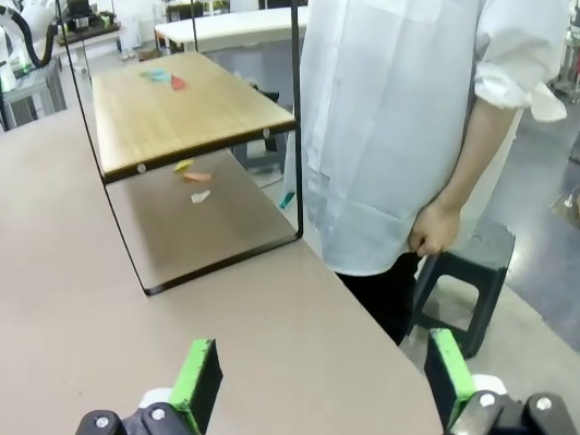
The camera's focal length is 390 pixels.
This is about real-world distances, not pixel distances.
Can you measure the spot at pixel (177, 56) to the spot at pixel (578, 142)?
315.8 cm
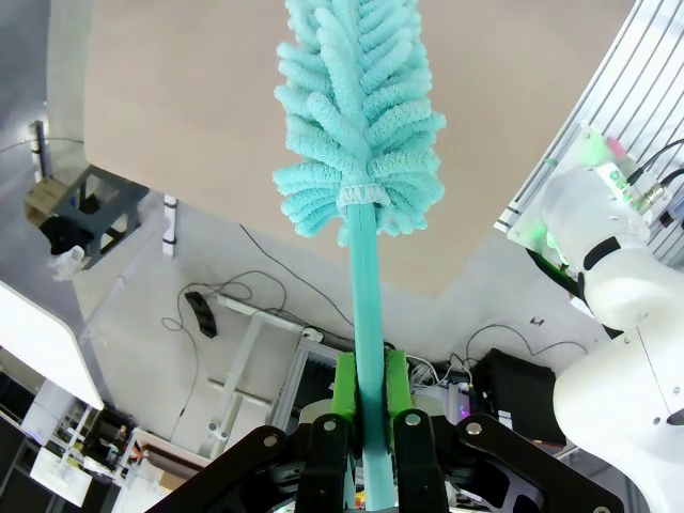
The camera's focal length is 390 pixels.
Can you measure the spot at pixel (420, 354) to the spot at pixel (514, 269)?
69.4 cm
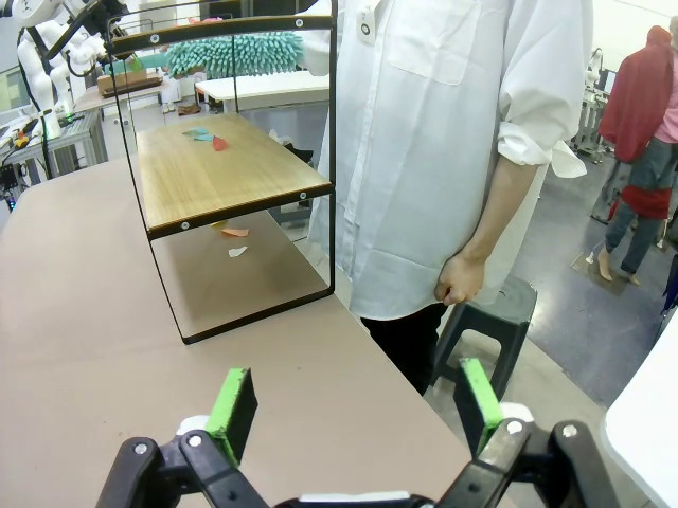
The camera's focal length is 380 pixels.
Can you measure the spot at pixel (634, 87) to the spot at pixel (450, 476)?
205.3 cm
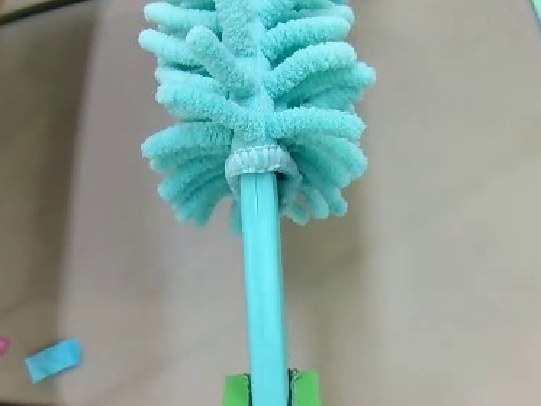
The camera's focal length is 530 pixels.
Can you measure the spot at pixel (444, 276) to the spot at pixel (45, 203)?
31.9 cm
